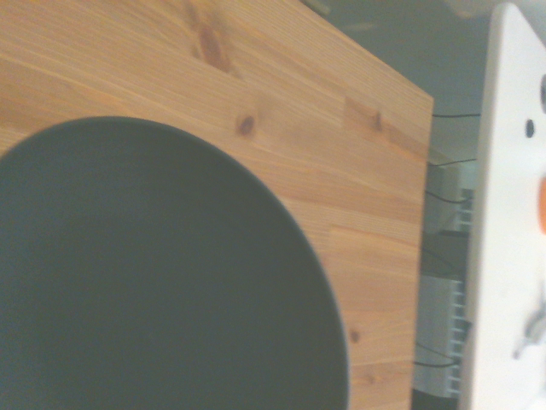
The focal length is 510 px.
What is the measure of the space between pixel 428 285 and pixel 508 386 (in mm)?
1521

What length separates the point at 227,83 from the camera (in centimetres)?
38.9

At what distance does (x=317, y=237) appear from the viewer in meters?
0.484

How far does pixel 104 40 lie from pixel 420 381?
6.657ft

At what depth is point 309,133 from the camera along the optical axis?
1.526 feet

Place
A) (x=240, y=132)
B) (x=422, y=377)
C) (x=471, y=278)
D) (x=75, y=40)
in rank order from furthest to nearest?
1. (x=422, y=377)
2. (x=471, y=278)
3. (x=240, y=132)
4. (x=75, y=40)

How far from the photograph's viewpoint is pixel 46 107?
0.961 feet

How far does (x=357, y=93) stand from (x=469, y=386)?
1.448 ft

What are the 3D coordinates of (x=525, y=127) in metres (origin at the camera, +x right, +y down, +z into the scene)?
(0.412, -0.135, 0.841)

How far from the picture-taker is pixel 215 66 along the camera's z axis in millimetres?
379

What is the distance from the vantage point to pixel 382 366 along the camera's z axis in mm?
572

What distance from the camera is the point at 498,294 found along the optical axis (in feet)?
2.512

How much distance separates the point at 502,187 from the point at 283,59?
477 mm

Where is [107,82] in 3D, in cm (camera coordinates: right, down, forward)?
(-10.0, -7.9, 31.8)

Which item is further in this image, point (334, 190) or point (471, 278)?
point (471, 278)

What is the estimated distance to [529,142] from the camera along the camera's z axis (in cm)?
85.2

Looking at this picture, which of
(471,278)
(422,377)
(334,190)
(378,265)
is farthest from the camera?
(422,377)

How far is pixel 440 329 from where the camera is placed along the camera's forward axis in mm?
2225

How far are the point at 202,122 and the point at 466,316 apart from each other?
1.698 feet

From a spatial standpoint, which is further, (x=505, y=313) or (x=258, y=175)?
(x=505, y=313)

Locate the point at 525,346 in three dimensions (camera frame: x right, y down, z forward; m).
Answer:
(0.409, 0.218, 0.838)

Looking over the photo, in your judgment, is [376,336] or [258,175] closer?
[258,175]

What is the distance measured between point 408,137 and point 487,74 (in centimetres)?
24.4
